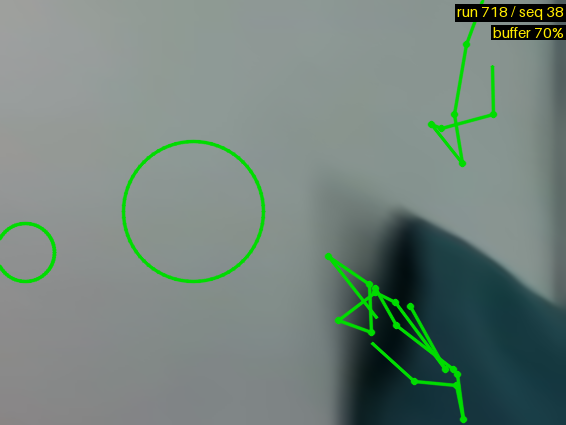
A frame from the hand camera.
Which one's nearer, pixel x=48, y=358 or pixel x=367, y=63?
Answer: pixel x=48, y=358
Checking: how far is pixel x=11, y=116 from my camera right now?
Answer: 18 cm
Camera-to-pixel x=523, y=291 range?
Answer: 26 cm
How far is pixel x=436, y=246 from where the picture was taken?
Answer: 25 cm
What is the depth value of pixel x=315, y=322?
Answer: 22 cm
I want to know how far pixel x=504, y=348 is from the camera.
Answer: 25 cm
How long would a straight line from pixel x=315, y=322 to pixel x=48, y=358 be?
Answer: 6 cm
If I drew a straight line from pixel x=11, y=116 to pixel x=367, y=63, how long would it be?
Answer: 10 cm
